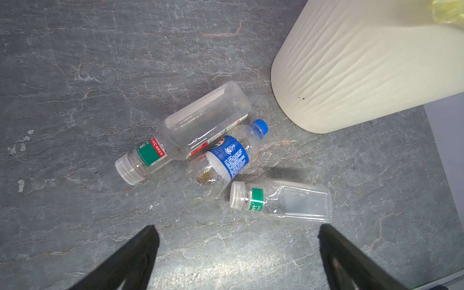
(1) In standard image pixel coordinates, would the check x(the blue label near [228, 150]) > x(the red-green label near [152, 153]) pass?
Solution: yes
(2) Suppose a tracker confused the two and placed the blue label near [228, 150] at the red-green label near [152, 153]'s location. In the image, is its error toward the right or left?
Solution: left
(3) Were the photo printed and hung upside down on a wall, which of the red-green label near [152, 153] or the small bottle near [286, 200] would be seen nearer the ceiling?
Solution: the small bottle
